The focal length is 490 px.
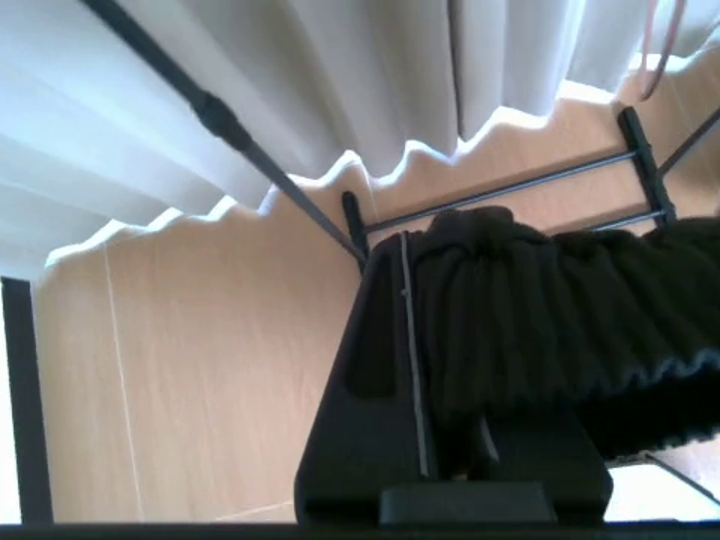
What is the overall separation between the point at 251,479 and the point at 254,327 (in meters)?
0.398

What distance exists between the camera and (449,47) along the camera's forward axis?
0.866 meters

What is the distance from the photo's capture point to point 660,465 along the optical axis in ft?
2.874

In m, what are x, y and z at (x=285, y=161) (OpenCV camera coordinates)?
(-0.179, -0.266, 1.214)

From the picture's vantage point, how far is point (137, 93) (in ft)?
2.826

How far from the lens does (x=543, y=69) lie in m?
1.051

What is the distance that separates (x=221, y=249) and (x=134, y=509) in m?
0.744

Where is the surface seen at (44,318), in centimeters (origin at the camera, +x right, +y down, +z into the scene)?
(-96.5, 14.9, 155.4)

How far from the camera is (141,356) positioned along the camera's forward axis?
57.12 inches

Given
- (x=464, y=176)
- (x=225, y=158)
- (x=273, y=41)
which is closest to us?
(x=273, y=41)

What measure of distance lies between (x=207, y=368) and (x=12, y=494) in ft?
1.885

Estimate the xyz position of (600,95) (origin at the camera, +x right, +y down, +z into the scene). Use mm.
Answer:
(637, -463, 1267)

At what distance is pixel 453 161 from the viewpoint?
134.4 centimetres

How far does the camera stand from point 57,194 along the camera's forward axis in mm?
1224

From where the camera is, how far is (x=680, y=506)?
0.856 meters

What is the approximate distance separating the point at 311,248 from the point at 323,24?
0.712 m

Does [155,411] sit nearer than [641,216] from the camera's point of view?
No

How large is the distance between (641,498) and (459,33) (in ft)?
2.941

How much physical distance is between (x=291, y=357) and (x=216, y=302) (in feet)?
0.922

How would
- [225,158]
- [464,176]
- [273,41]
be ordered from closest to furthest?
[273,41] → [225,158] → [464,176]

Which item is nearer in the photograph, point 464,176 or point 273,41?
point 273,41

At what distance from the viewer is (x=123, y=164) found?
1122 millimetres
